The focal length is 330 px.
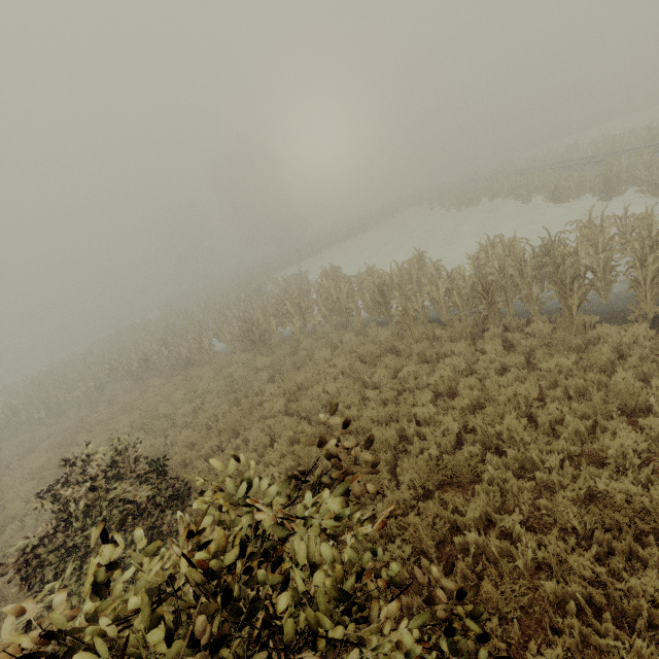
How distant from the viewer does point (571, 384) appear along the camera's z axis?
20.2 ft

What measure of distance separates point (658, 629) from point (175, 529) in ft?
22.0

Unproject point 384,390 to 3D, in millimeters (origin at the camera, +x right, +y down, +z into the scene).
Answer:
(1426, 1586, 8531)

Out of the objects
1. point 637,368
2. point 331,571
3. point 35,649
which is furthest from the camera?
point 637,368

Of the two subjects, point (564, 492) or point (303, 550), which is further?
point (564, 492)

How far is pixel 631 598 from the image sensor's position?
3.44 m

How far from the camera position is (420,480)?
5539 mm

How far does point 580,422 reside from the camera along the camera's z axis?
211 inches

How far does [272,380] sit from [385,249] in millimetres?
19703

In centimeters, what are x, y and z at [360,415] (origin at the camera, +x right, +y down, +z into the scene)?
(77, 210, 805)

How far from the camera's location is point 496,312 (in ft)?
28.3

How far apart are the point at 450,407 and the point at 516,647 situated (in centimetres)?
389

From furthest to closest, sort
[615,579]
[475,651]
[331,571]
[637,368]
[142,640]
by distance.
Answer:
[637,368] → [615,579] → [331,571] → [475,651] → [142,640]

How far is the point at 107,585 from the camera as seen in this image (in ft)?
7.53

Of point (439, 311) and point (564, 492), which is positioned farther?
point (439, 311)

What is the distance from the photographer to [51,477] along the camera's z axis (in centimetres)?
1098

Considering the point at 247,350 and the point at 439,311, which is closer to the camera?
the point at 439,311

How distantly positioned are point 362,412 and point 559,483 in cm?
415
